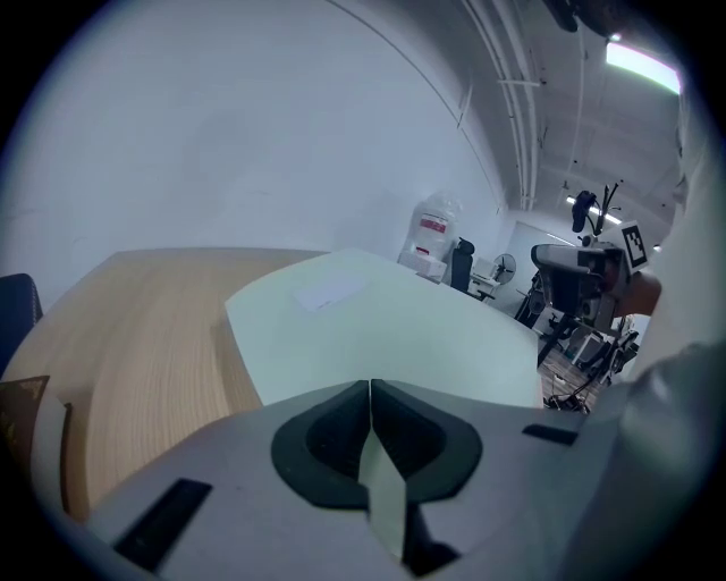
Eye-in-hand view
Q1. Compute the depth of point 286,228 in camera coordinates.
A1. Roughly 71.3 cm

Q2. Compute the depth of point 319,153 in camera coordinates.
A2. Roughly 63.7 cm

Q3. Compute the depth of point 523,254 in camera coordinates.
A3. Roughly 328.1 cm

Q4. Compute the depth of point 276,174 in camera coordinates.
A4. Roughly 57.4 cm

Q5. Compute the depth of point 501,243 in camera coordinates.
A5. Roughly 356.6 cm

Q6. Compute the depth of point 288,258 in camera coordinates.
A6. Roughly 63.9 cm

